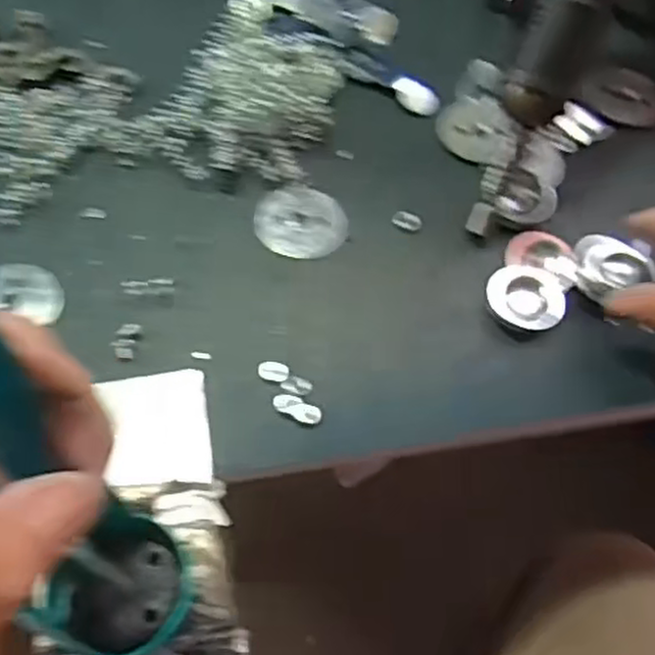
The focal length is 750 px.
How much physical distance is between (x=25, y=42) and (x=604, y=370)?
388 mm

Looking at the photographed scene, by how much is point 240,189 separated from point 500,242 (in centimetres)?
15.2

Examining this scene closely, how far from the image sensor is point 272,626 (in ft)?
2.716

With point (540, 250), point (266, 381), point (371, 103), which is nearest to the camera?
point (266, 381)

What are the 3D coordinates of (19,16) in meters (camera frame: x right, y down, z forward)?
(-0.195, -0.197, 0.481)

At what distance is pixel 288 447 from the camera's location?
36.9 centimetres

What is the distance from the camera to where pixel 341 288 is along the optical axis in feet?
1.345

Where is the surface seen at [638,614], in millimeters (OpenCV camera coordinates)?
(204, 188, 482)

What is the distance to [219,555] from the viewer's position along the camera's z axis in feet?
1.040

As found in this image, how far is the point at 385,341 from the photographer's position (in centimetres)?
39.6

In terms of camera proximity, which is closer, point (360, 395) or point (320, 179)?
point (360, 395)

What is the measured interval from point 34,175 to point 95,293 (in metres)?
0.090

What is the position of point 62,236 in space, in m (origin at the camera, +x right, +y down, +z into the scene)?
(-0.148, -0.050, 0.420)

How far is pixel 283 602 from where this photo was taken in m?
0.845

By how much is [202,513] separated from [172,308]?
0.124m

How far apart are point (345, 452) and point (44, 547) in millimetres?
222

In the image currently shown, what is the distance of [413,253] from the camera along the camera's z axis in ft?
1.379

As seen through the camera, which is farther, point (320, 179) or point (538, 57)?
point (320, 179)

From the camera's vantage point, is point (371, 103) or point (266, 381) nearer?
point (266, 381)

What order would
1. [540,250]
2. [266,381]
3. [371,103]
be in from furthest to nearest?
[371,103] → [540,250] → [266,381]

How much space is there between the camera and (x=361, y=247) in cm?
42.4

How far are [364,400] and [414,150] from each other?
0.544 feet

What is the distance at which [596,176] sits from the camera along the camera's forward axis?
1.486ft
